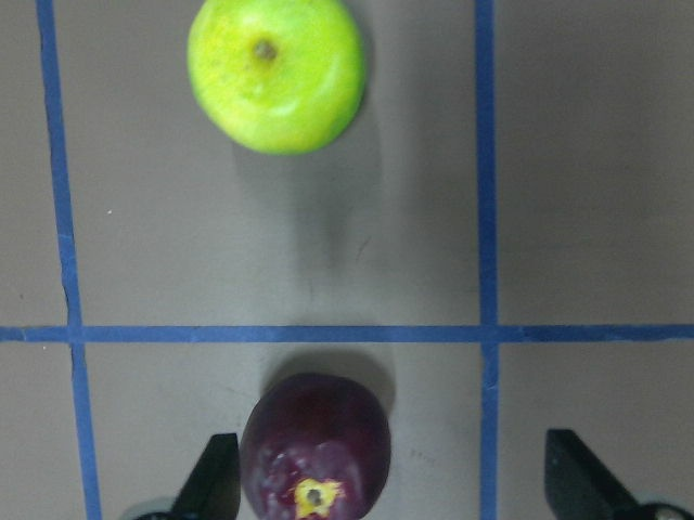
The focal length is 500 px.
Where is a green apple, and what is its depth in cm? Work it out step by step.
Position in the image: (278, 67)
Opposite edges: (190, 76), (364, 76)
Size in pixels = 364 - 190 = 174 px
True size ≈ 7.8 cm
Depth = focal length * true size / size in pixels = 500 * 7.8 / 174 = 22.4 cm
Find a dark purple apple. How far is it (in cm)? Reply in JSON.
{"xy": [317, 433], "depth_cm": 22.8}
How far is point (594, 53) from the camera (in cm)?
25.7
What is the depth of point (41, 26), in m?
0.270
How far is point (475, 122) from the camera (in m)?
0.264
